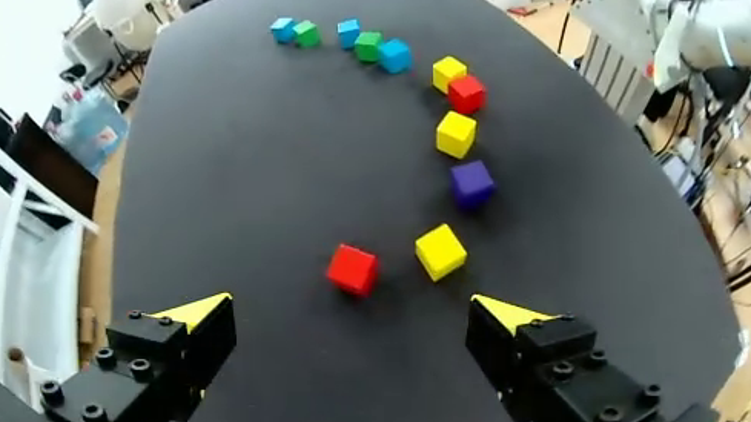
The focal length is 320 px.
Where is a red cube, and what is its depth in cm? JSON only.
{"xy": [353, 266], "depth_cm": 25.0}
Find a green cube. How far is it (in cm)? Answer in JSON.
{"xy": [367, 45], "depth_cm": 40.8}
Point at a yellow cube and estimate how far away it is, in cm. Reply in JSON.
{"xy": [443, 252], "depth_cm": 24.2}
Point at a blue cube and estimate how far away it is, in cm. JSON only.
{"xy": [473, 186], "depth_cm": 26.6}
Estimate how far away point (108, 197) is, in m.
1.523
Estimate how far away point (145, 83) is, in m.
0.574
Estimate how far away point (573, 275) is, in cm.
22.8
